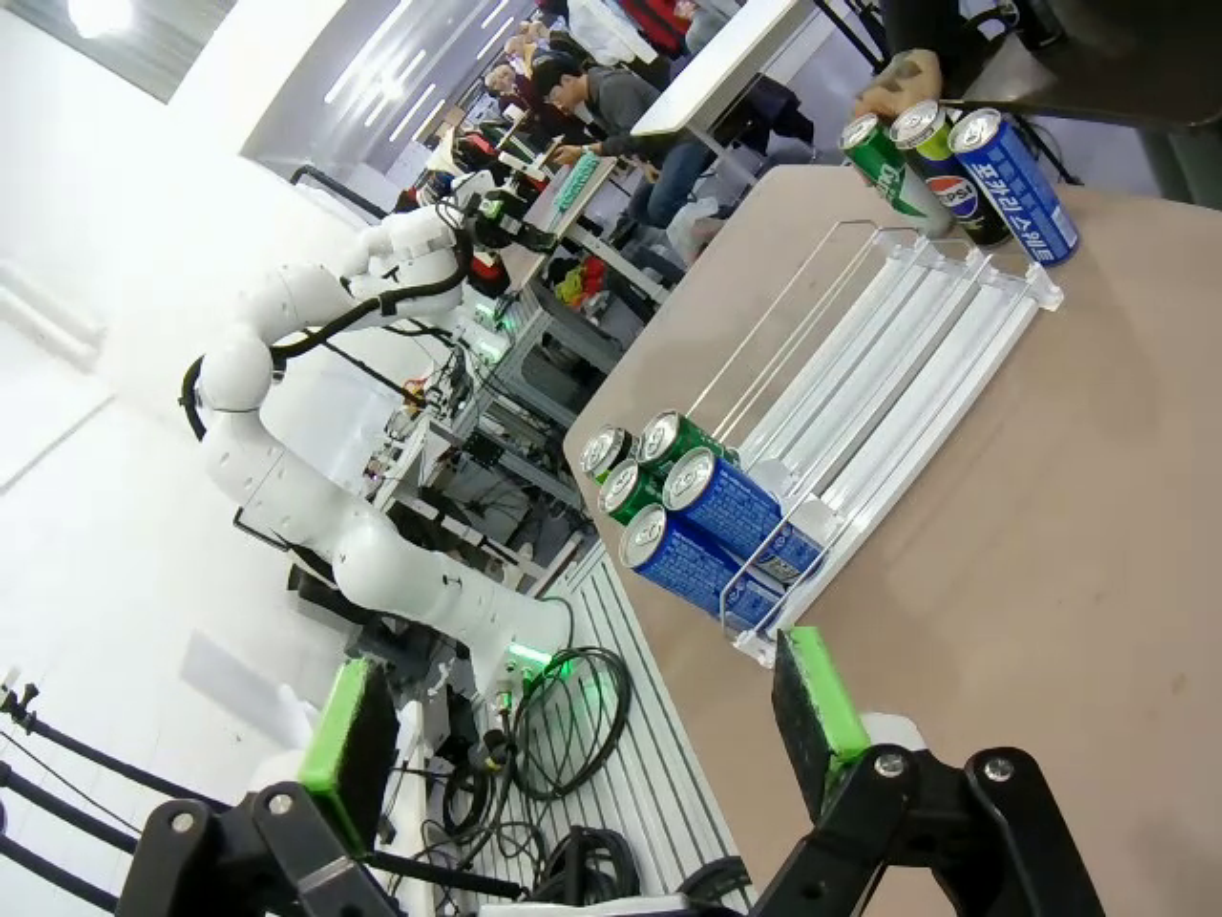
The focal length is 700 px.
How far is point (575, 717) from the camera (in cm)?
95.3
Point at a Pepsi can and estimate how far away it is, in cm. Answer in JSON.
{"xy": [711, 495], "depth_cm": 47.0}
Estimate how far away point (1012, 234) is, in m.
0.473
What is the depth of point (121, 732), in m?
2.120
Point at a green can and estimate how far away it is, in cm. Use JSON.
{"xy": [631, 488], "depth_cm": 55.3}
